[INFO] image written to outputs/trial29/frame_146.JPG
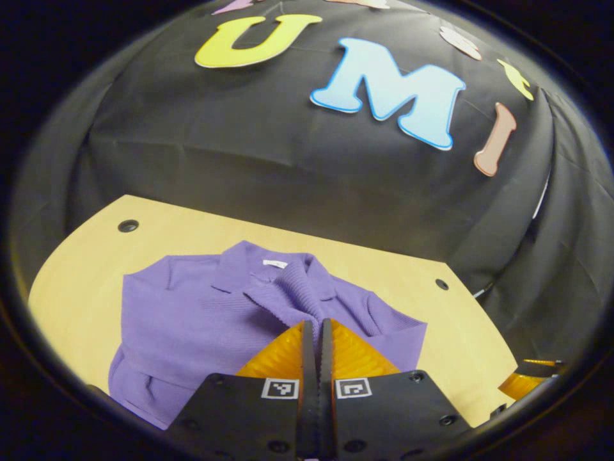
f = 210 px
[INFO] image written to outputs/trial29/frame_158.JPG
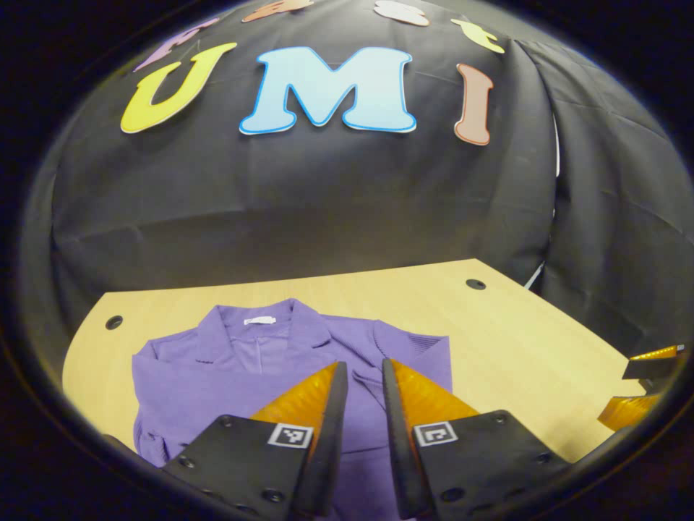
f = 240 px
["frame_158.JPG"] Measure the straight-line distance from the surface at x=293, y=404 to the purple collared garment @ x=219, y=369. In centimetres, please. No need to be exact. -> 26 cm.
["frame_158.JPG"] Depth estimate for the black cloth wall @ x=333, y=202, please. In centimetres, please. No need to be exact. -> 42 cm.
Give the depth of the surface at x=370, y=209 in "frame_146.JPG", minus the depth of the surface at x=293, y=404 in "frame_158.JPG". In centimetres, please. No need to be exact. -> 38 cm.
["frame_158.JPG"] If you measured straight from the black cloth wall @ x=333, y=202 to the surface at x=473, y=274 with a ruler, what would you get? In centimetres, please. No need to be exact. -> 44 cm.
